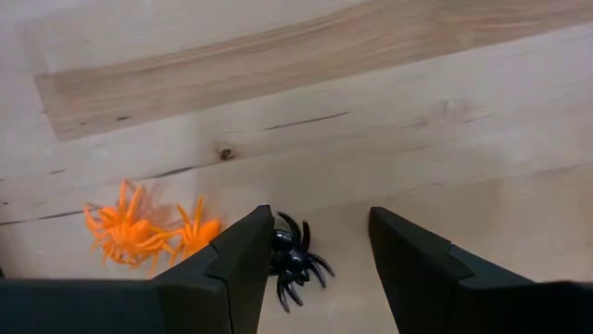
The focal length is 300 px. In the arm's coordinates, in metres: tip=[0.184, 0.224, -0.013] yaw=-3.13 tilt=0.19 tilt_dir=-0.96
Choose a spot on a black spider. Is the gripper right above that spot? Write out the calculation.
Black spider: pixel (295, 261)
Going straight down, the gripper lands at: (326, 221)
Offset right in the image ≈ -0.011 m
Offset up in the image ≈ -0.014 m
Image right, in the arm's axes = (cos(yaw), sin(yaw)) = (cos(-3.13), sin(-3.13)) = (-1.000, -0.012)
Image up, in the arm's axes = (-sin(yaw), cos(yaw)) = (0.012, -1.000)
Move = offset right × image right + offset up × image up = -0.011 × (-1.000, -0.012) + (-0.014) × (0.012, -1.000) = (0.011, 0.014) m
New position = tip + move = (0.184, 0.224) + (0.011, 0.014) = (0.195, 0.238) m
Distance to move = √(0.011² + 0.014²) = 0.018 m
Lined up (within 0.02 m)? 0.018 < 0.02, so yes
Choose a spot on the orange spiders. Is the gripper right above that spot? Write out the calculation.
Orange spiders: pixel (139, 229)
Going straight down, the gripper lands at: (326, 221)
Offset right in the image ≈ -0.066 m
Offset up in the image ≈ -0.001 m
Image right, in the arm's axes = (cos(yaw), sin(yaw)) = (cos(-3.13), sin(-3.13)) = (-1.000, -0.012)
Image up, in the arm's axes = (-sin(yaw), cos(yaw)) = (0.012, -1.000)
Move = offset right × image right + offset up × image up = -0.066 × (-1.000, -0.012) + (-0.001) × (0.012, -1.000) = (0.066, 0.002) m
New position = tip + move = (0.184, 0.224) + (0.066, 0.002) = (0.250, 0.226) m
Distance to move = √(0.066² + 0.002²) = 0.066 m
Lined up (within 0.02 m)? 0.066 ≥ 0.02, so no
